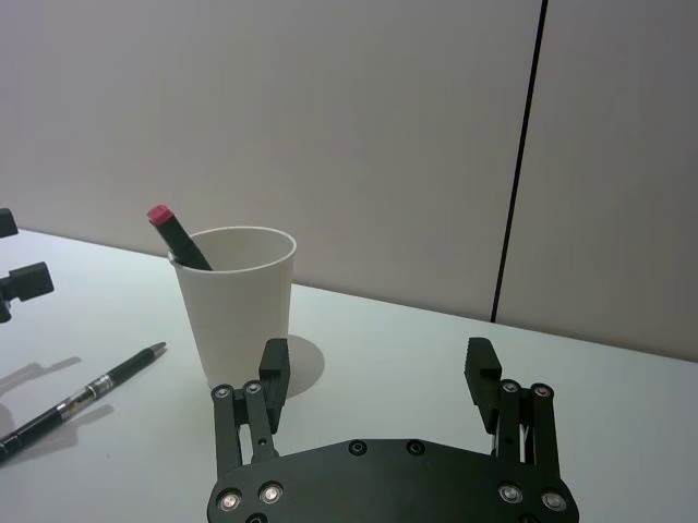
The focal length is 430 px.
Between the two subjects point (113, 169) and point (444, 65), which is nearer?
point (444, 65)

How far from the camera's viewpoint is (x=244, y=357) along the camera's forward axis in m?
0.305

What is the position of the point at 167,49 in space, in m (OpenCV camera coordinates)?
(-0.195, -0.226, 0.452)

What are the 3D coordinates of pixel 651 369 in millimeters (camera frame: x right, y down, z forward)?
(264, 95, 373)

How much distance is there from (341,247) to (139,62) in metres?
0.305

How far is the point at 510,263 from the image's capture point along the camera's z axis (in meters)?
0.412

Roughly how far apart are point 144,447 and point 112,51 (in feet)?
1.410

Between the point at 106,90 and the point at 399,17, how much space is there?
358 millimetres

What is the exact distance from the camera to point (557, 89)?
1.125ft

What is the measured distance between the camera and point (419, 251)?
44.1 centimetres

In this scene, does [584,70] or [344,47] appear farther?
[344,47]

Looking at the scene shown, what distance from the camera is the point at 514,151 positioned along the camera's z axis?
0.372 m

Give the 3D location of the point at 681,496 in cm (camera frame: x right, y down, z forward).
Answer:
(20.1, 14.4, 26.0)

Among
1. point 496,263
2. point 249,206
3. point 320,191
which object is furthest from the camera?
point 249,206

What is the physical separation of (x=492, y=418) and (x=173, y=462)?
0.715ft

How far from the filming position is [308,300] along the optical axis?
47.8cm

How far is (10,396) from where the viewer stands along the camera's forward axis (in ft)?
1.064

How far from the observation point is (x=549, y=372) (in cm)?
36.4

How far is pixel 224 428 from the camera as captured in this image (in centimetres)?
13.5

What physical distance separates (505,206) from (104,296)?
1.417ft

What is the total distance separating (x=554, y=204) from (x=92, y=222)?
58.8 cm

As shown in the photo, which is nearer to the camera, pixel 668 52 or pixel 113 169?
pixel 668 52

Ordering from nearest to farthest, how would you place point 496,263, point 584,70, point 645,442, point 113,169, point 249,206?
point 645,442 → point 584,70 → point 496,263 → point 249,206 → point 113,169
